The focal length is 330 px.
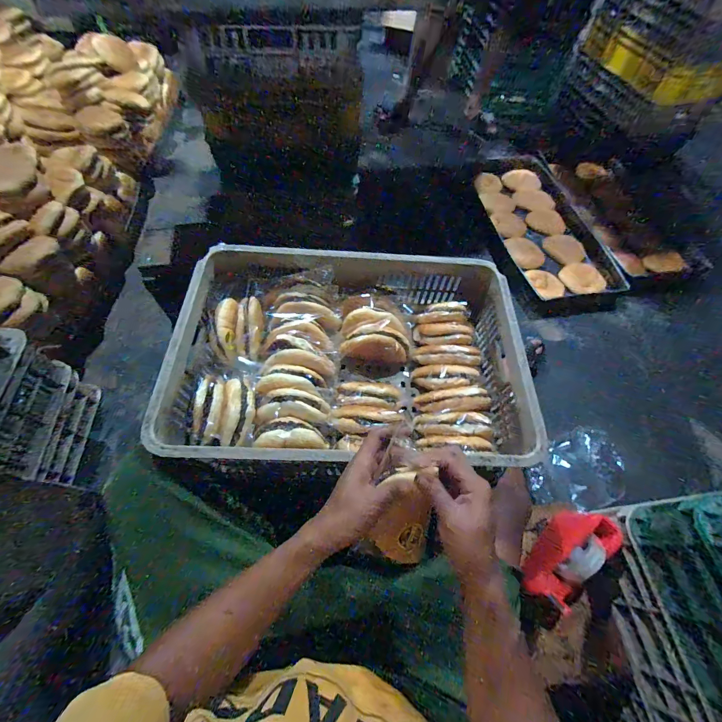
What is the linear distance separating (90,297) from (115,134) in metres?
0.672

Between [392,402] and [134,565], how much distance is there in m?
0.461

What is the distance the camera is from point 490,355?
689 millimetres

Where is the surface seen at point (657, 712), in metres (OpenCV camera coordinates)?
(0.505, 0.600, 0.566)

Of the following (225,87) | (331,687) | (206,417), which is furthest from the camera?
(225,87)

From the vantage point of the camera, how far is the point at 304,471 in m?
0.600

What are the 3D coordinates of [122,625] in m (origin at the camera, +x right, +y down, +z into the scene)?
(-0.304, 0.338, 0.424)

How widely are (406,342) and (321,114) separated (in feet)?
2.224

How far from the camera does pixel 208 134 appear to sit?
84.9 centimetres

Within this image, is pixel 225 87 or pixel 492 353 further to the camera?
pixel 225 87

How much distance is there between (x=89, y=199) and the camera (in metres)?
0.993

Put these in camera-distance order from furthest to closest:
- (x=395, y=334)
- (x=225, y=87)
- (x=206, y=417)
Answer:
(x=225, y=87)
(x=395, y=334)
(x=206, y=417)

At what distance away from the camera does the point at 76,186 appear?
98.7 cm

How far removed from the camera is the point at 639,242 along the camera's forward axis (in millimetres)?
1294

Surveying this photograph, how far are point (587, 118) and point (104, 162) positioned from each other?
1.862 m

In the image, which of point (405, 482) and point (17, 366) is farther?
point (17, 366)

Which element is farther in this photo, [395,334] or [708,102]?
[708,102]

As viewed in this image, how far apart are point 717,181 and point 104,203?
77.36 inches

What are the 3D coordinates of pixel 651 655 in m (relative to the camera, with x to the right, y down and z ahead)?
(0.498, 0.506, 0.569)

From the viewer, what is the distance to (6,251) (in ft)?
2.658

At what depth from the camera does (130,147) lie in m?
1.229

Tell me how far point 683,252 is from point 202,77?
1572mm

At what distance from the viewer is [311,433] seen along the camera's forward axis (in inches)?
23.20
